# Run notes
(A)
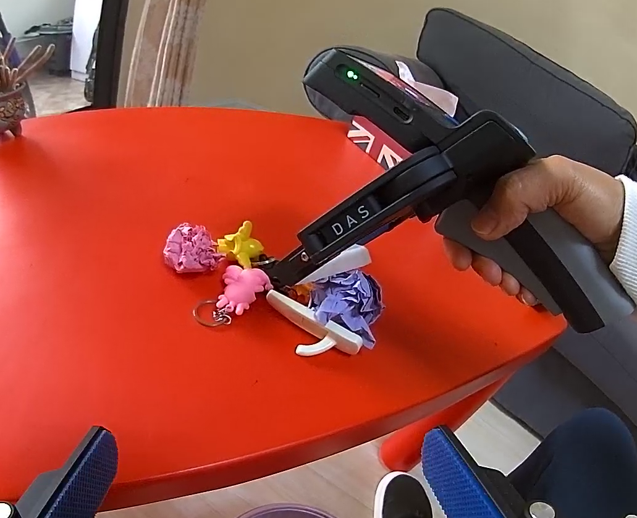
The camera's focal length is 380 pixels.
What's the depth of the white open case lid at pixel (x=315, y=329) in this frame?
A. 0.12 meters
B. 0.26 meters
B
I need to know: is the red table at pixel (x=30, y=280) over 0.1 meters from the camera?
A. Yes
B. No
A
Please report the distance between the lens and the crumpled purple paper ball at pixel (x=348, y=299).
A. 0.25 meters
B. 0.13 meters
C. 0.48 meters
A
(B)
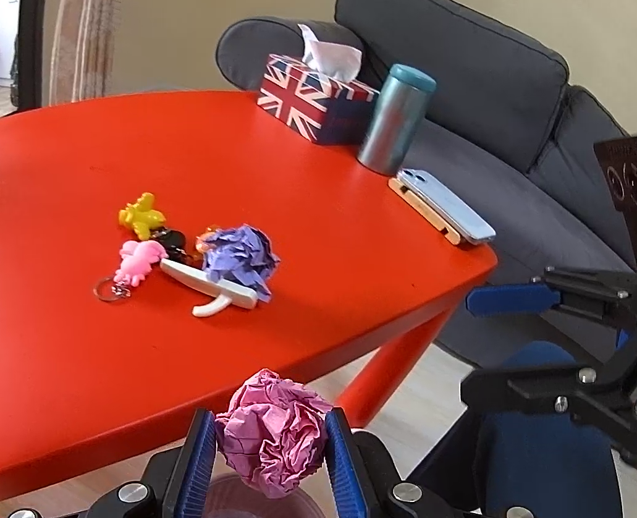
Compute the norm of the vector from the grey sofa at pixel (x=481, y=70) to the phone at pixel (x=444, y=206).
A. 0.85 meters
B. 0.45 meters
A
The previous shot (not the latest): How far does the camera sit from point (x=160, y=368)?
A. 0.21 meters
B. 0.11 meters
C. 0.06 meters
A
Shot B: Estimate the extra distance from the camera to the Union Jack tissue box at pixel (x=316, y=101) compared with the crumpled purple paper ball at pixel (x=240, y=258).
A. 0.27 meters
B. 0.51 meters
A
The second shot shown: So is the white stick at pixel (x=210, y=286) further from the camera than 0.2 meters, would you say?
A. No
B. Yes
B
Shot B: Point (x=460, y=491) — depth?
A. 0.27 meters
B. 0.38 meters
B
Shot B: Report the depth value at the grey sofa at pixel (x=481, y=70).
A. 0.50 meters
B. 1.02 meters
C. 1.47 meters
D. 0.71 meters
B
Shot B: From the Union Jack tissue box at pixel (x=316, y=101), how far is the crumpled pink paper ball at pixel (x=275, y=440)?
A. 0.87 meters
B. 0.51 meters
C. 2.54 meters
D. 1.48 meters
B
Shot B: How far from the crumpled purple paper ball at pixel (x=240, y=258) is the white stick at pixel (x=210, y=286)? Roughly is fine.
0.03 meters
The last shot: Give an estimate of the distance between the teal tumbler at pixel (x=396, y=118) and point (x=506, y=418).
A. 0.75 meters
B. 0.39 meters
B
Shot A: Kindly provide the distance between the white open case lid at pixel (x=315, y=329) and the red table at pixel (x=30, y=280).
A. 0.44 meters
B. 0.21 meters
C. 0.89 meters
B
